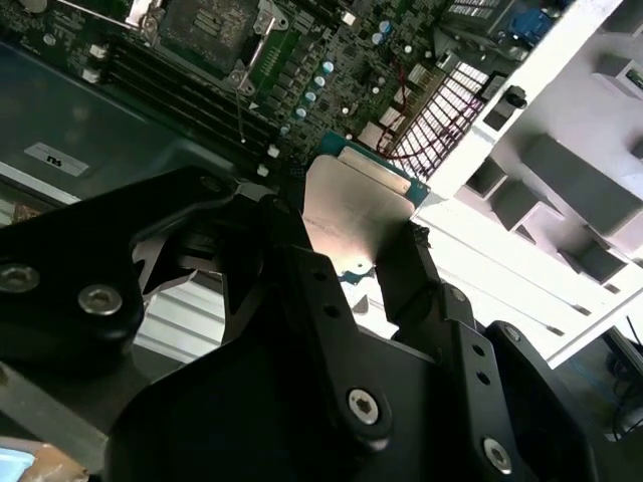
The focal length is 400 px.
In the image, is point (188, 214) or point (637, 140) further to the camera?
point (637, 140)

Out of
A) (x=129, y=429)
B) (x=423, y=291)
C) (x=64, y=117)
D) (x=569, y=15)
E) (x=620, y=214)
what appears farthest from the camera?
(x=64, y=117)

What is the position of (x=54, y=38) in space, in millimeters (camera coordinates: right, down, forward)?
(-202, -153, 300)

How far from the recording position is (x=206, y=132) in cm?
33.6

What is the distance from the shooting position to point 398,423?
0.07 m

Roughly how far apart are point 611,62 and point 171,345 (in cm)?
54.4

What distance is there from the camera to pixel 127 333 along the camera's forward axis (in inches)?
2.46

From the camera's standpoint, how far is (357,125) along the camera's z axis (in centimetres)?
33.0

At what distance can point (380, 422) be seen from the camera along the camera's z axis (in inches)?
2.42

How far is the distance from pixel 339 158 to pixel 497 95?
0.09 meters

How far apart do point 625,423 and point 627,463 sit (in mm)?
2542

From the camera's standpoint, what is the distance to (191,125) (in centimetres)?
33.4

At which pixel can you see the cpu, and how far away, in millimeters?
(355,216), 146 millimeters

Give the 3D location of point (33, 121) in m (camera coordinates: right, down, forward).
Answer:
(-0.240, -0.099, 0.331)

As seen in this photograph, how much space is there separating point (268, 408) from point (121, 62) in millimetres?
326

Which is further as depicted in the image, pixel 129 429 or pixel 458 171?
pixel 458 171

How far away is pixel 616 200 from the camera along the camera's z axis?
9.77 inches

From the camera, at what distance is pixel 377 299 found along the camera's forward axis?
1.509 ft
